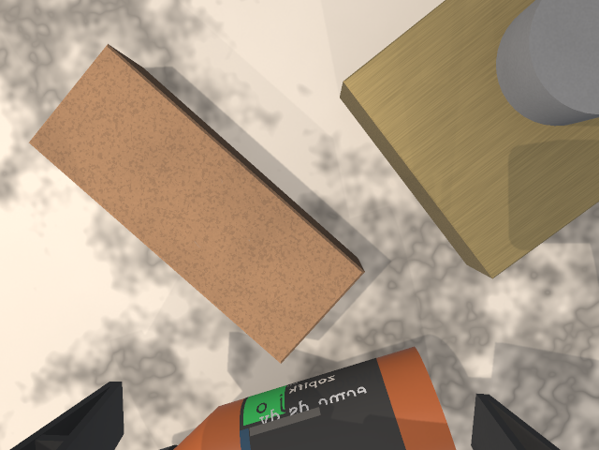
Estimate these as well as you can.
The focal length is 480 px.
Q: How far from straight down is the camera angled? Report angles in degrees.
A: Approx. 5 degrees.
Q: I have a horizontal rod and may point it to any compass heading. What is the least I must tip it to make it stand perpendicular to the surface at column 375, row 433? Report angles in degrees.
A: Approx. 66 degrees.
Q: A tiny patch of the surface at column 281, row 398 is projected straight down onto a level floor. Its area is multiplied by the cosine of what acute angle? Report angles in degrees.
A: Approx. 78 degrees.
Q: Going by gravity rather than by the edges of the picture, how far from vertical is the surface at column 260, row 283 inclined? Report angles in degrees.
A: Approx. 90 degrees.
